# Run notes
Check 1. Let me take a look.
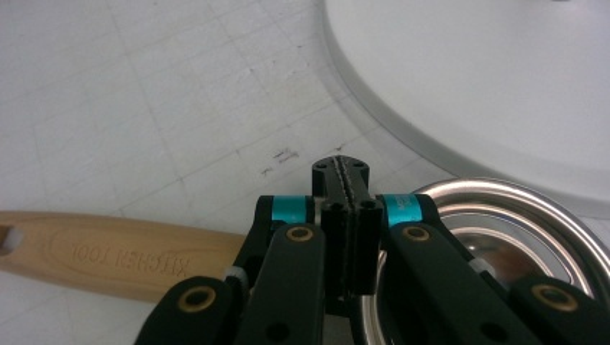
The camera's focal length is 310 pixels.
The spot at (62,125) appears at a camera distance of 135 millimetres.
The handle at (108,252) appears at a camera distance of 91 millimetres.
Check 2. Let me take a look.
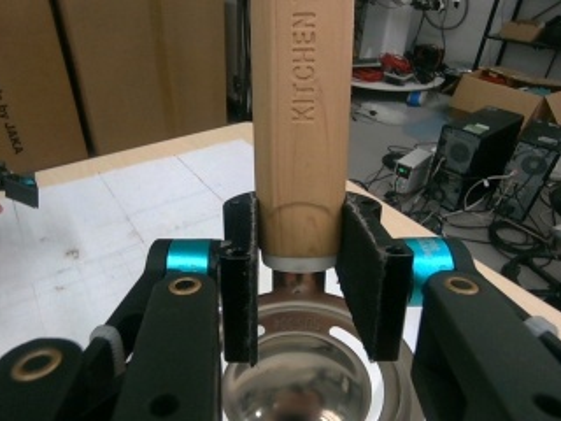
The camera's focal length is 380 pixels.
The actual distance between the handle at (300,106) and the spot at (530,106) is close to 2407 millimetres.
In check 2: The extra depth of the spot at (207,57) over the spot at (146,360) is 1939 millimetres.
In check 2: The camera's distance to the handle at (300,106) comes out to 92 millimetres.
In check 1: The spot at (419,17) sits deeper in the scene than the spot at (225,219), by 23 millimetres.
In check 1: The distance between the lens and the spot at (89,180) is 122 millimetres.
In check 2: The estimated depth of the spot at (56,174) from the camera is 612 millimetres.
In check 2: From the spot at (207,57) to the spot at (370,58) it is 1425 millimetres.
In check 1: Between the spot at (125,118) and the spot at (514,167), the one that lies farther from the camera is the spot at (125,118).
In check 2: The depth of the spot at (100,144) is 1859 millimetres.
